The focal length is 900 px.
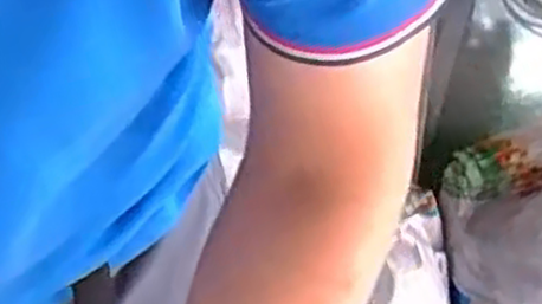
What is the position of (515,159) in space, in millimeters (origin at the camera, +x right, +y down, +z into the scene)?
(445, 13, 1607)

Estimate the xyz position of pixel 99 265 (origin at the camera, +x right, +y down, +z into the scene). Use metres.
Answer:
(-0.105, 0.071, 0.579)

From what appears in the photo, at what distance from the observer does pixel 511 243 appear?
1516 millimetres

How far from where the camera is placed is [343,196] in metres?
0.43

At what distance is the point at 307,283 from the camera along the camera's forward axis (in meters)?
0.44

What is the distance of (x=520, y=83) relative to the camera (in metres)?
2.29

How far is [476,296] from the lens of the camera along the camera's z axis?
1.55 meters

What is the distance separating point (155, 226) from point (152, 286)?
0.09 meters

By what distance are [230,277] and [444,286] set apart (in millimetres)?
1179

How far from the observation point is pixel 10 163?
0.36 meters

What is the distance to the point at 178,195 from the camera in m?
0.60

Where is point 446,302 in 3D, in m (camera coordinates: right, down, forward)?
(0.313, 0.268, 1.582)

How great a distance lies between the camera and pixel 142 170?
518 mm

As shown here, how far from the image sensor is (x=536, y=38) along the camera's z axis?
228.6cm
